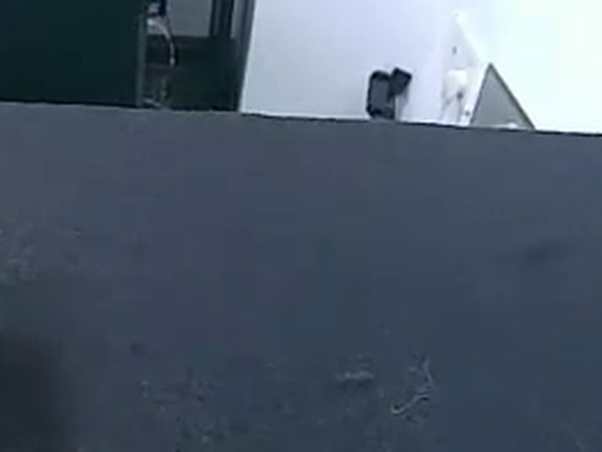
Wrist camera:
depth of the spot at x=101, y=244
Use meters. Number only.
0.325

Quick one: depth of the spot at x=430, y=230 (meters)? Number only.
0.346

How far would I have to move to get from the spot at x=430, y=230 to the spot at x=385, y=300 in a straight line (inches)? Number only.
1.5

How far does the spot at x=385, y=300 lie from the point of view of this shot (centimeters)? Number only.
31.7

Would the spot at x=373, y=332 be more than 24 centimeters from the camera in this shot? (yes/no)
yes

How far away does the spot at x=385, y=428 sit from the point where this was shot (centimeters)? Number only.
27.8

